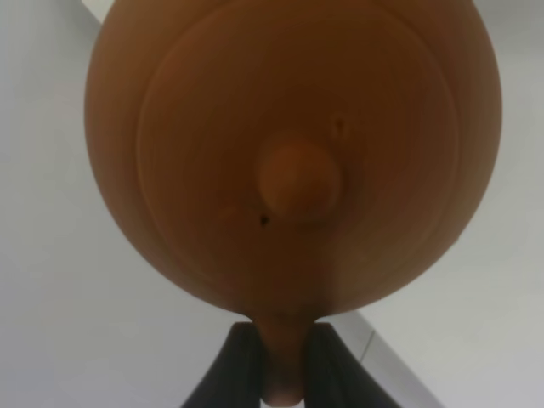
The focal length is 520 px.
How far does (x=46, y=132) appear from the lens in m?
0.28

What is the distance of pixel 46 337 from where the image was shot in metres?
0.32

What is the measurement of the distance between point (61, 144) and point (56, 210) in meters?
0.04

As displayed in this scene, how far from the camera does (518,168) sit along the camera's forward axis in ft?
0.72

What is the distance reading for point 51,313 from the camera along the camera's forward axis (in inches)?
12.25

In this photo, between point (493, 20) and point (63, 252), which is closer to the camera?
point (493, 20)

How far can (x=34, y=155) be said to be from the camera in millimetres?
280

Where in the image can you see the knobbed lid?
(300, 178)

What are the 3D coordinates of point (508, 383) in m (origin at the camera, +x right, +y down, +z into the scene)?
(0.138, 0.106, 0.303)

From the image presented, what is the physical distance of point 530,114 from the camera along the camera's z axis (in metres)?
0.20

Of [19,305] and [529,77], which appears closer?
[529,77]

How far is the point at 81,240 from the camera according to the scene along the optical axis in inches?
11.75

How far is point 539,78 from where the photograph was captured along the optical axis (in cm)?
18.7

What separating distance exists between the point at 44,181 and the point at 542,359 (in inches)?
11.32

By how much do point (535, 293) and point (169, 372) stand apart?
0.22 metres

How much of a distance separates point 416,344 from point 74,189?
0.22 m

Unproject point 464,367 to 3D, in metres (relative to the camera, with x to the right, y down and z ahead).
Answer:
(0.114, 0.098, 0.309)
